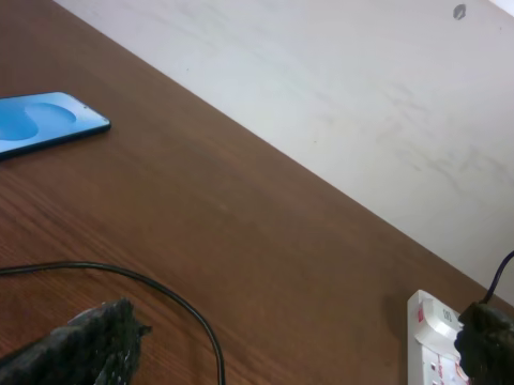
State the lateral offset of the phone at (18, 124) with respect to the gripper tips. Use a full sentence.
The side-to-side move that centers the gripper on the phone at (18, 124) is 278 mm to the left.
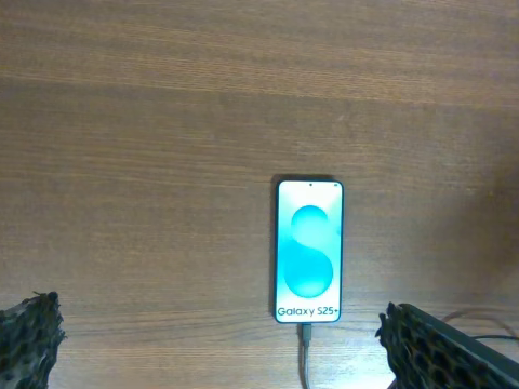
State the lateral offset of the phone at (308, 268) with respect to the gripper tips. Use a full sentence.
The side-to-side move that centers the gripper on the phone at (308, 268) is 88 mm to the right.
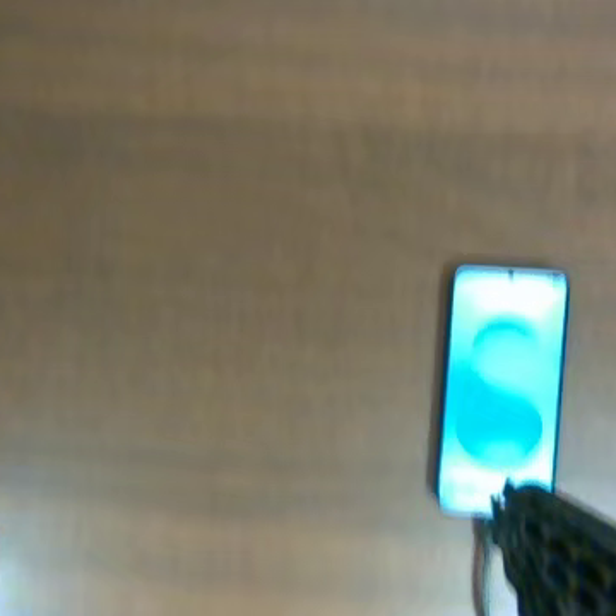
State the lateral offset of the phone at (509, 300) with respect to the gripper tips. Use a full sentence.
The side-to-side move that centers the gripper on the phone at (509, 300) is 166 mm to the right.
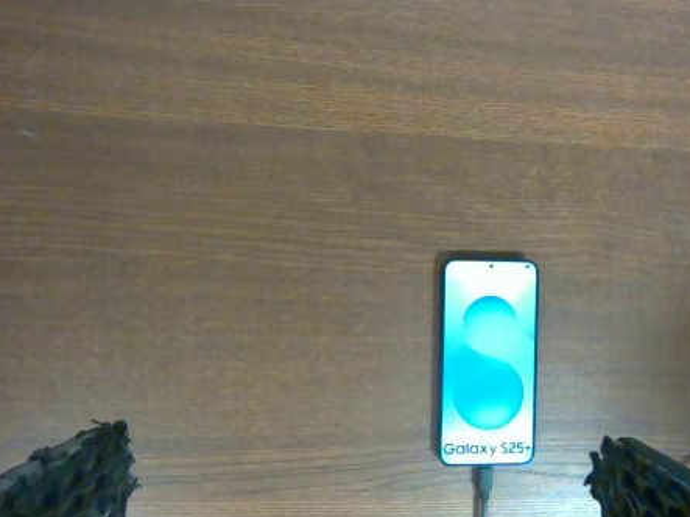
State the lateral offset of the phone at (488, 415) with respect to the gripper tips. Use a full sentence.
The side-to-side move that centers the gripper on the phone at (488, 415) is 88 mm to the right.
